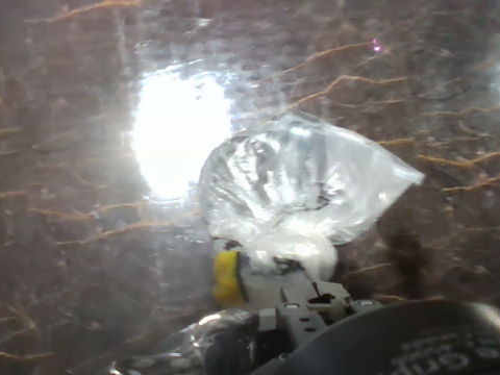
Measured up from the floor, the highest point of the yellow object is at 6.0 cm.
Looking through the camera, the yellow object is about 25.5 cm away.
